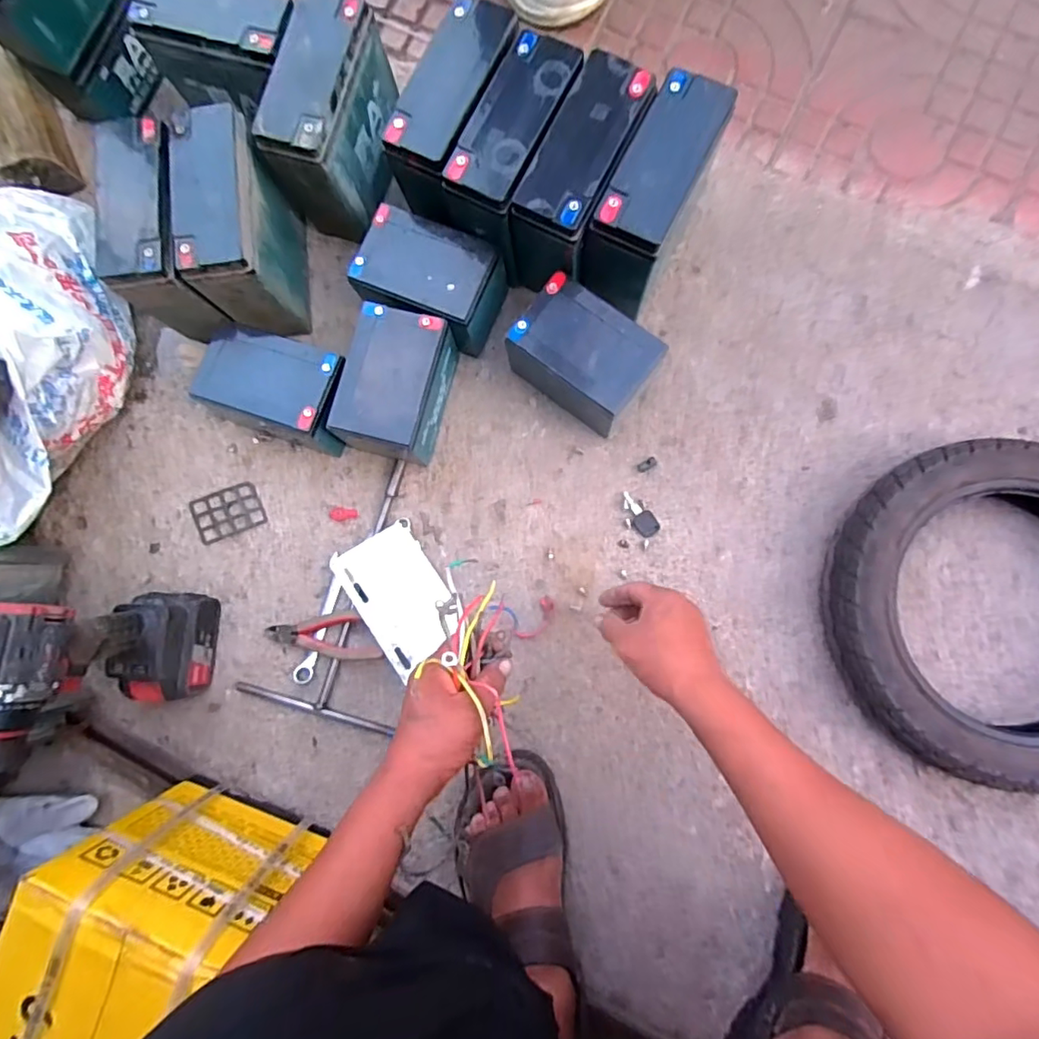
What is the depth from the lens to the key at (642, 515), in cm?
66.2
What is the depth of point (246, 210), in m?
0.598
